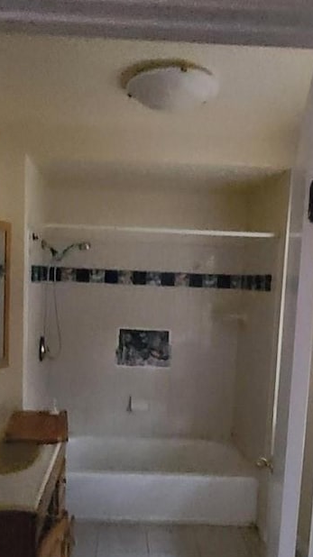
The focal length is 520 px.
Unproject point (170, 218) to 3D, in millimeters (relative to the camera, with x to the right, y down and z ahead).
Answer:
(106, -443, 4033)

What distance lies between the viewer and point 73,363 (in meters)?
3.98

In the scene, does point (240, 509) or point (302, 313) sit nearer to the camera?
point (302, 313)

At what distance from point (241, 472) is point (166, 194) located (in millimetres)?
2085

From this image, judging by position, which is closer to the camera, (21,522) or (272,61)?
(21,522)

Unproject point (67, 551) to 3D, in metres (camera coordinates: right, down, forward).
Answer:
(-0.40, 1.22, 2.20)

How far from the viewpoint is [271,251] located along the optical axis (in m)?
3.46

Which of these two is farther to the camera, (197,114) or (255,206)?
(255,206)

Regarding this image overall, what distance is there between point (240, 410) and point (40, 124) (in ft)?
7.97

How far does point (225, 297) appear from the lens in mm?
4050

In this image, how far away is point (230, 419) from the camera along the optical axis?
4.05 m

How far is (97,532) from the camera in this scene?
303 cm

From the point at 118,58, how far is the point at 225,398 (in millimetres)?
2753

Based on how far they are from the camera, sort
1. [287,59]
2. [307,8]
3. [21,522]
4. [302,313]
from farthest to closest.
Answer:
[287,59], [21,522], [302,313], [307,8]

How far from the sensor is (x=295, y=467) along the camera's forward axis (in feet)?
3.82

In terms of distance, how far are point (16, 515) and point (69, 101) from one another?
6.27 feet

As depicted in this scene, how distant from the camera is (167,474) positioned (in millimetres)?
3247

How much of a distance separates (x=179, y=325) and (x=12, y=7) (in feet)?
10.5

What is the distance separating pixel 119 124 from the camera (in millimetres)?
2984

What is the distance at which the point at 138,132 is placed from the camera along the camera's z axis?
3.04 m

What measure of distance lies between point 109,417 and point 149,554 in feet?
4.30

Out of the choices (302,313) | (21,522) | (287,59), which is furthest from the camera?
(287,59)

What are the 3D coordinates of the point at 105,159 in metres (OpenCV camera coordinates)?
(-0.29, -0.67, 3.05)
